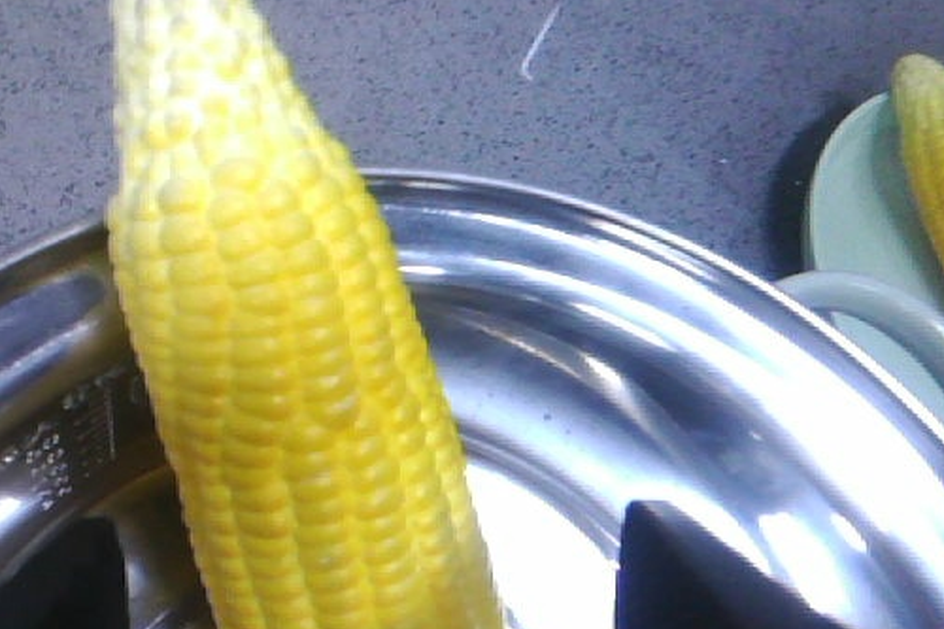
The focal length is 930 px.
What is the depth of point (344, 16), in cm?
35.3
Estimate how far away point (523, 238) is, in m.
0.177
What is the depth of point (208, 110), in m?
0.119
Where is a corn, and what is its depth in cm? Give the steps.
Position in the image: (304, 422)
Opposite edges: (159, 428), (427, 350)
Apparent span = sqrt((427 - 159)^2 + (428 - 350)^2) = 279 px
Actual span: about 4.1 cm
Distance = focal length * actual span / apparent span = 930 * 4.1 / 279 = 13.7 cm
